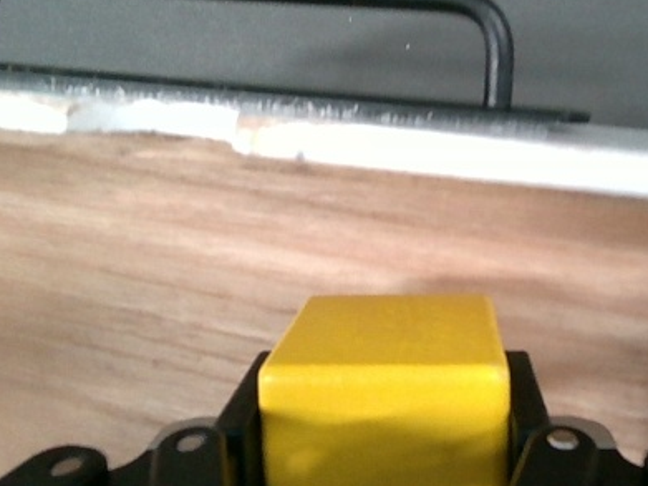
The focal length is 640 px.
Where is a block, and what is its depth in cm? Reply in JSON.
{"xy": [382, 388], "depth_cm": 12.2}
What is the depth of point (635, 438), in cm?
21.5
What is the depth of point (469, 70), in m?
0.306
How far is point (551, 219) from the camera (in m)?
0.209
